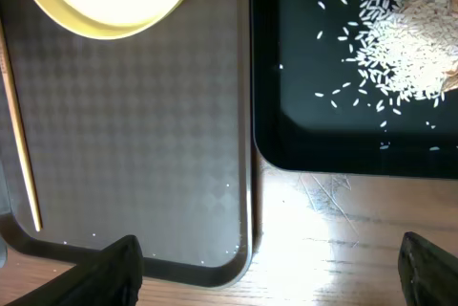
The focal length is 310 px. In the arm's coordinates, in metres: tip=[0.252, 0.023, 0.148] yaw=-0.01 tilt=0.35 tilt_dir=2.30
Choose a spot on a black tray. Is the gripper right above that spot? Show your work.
Black tray: pixel (312, 136)
Spot straight below the gripper: (308, 168)
Offset right in the picture: about 0.000 m
Offset up in the picture: about 0.018 m
Picture right, in the arm's axes = (cos(yaw), sin(yaw)) = (cos(-0.01), sin(-0.01)) = (1.000, -0.010)
Picture up, in the arm's axes = (-sin(yaw), cos(yaw)) = (0.010, 1.000)
Move = offset right * picture right + offset up * picture up = 0.000 * (1.000, -0.010) + 0.018 * (0.010, 1.000) = (0.000, 0.018) m
Target = tip + move = (0.252, 0.023) + (0.000, 0.018) = (0.252, 0.041) m
Distance to move = sqrt(0.000^2 + 0.018^2) = 0.018 m
Lined up (within 0.02 m)? 0.018 < 0.02, so yes
